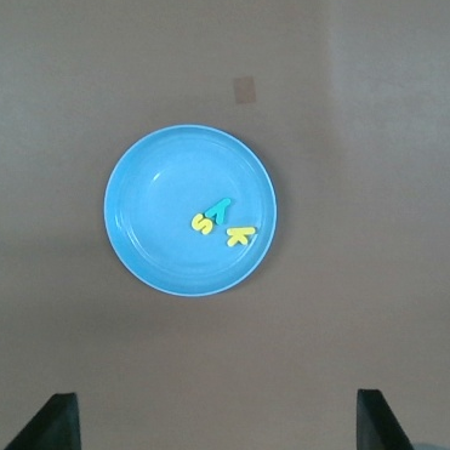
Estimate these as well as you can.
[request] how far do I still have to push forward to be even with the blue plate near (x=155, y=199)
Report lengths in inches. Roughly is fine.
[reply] 16
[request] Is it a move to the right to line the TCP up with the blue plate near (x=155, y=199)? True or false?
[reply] false
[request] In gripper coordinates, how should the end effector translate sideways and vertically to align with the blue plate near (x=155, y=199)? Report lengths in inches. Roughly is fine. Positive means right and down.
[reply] -4, -2
